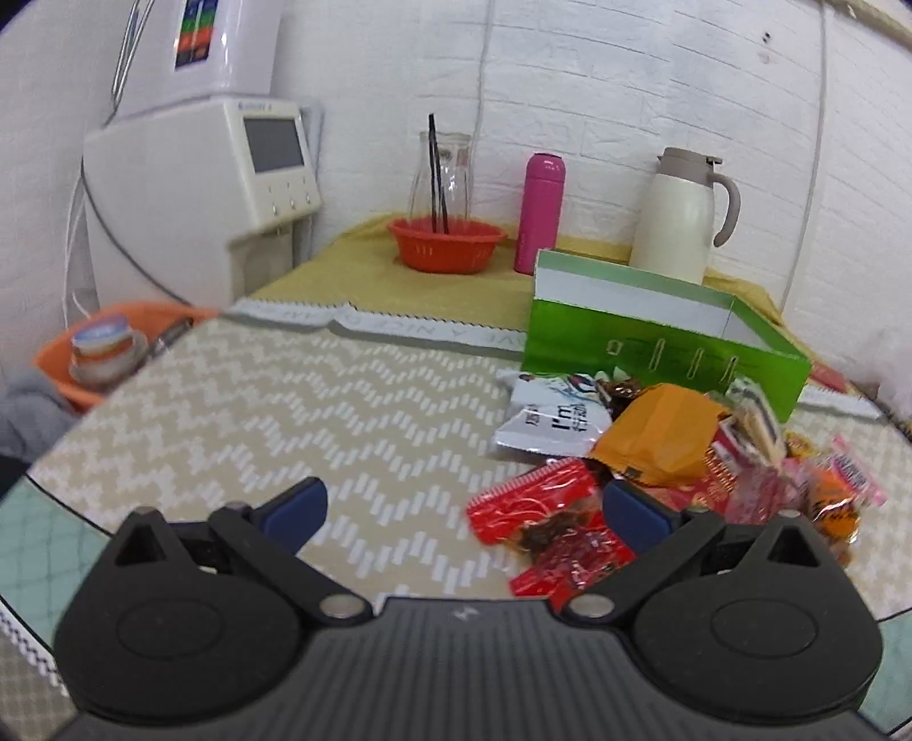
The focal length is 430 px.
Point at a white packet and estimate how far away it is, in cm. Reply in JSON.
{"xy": [550, 419], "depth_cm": 26.0}
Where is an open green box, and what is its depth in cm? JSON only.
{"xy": [655, 333], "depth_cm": 32.3}
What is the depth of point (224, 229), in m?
0.53
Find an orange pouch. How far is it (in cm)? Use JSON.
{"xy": [661, 436], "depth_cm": 22.7}
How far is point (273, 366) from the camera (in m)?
0.33
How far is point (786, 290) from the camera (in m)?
0.69
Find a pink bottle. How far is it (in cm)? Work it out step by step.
Position in the image: (538, 211)
Edges: (520, 211), (560, 216)
Size in pixels = sqrt((560 - 520)^2 + (216 - 211)^2) = 40 px
True size ≈ 6.3 cm
Distance from the camera = focal length * true size / size in pixels = 430 * 6.3 / 40 = 67.7 cm
